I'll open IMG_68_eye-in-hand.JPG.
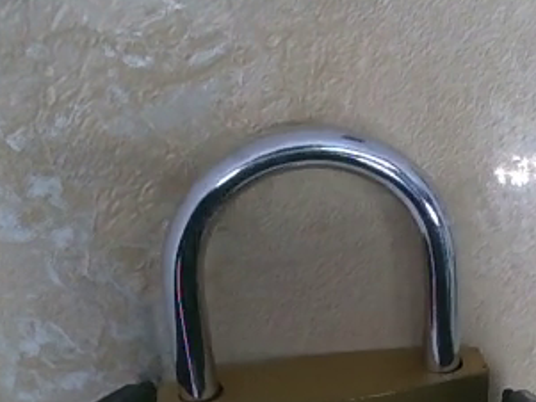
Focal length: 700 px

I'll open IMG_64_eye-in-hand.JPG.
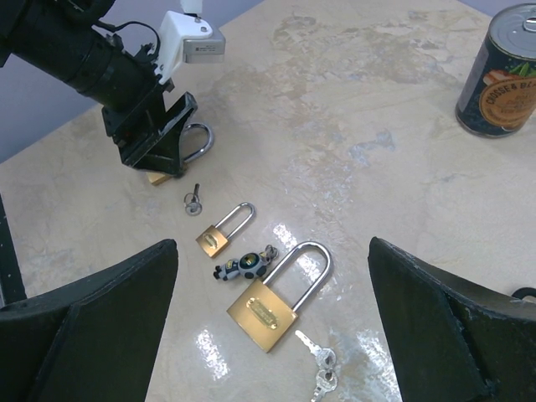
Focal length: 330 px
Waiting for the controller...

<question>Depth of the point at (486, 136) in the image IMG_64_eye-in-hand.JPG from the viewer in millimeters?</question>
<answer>About 365 mm</answer>
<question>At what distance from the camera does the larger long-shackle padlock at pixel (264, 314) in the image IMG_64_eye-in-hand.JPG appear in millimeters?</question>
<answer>About 312 mm</answer>
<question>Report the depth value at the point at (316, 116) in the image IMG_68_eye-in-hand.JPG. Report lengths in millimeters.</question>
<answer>About 129 mm</answer>
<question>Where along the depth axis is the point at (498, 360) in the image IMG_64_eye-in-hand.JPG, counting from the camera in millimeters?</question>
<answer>About 63 mm</answer>
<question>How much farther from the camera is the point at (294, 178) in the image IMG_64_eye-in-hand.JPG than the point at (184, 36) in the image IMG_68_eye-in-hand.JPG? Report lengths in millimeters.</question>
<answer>265 mm</answer>
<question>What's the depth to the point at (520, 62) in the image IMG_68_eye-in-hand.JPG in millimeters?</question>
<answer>About 123 mm</answer>
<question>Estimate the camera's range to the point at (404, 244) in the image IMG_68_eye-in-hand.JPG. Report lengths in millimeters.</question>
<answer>About 136 mm</answer>
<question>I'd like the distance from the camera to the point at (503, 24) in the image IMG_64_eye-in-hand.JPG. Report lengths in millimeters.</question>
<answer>About 296 mm</answer>
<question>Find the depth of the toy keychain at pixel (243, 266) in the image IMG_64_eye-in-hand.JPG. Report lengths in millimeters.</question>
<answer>About 332 mm</answer>
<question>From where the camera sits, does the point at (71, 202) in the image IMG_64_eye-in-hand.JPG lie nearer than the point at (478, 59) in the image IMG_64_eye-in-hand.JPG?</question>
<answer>No</answer>
